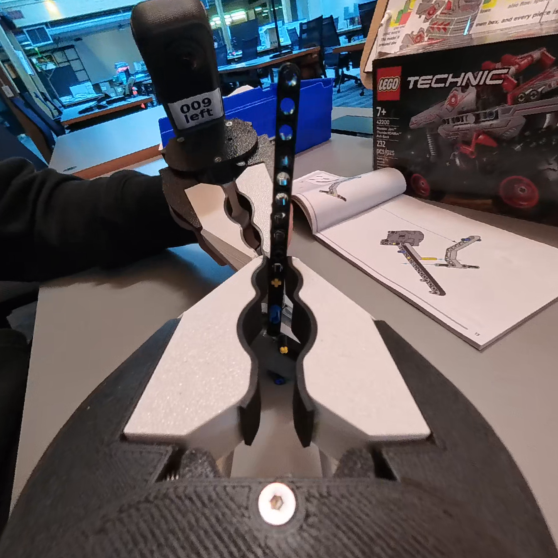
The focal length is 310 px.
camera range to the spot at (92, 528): 5 centimetres
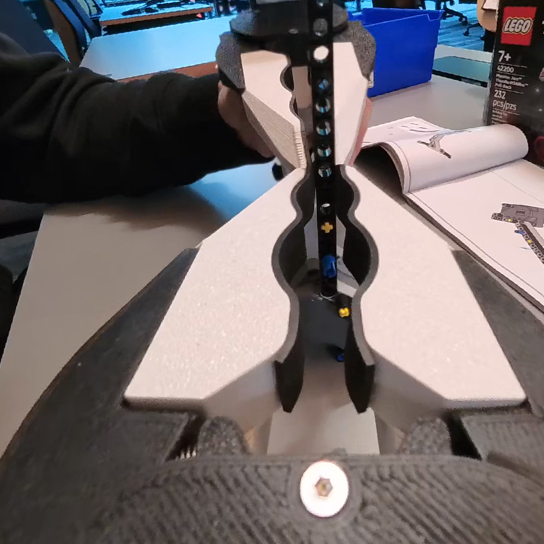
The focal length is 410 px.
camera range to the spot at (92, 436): 7 centimetres
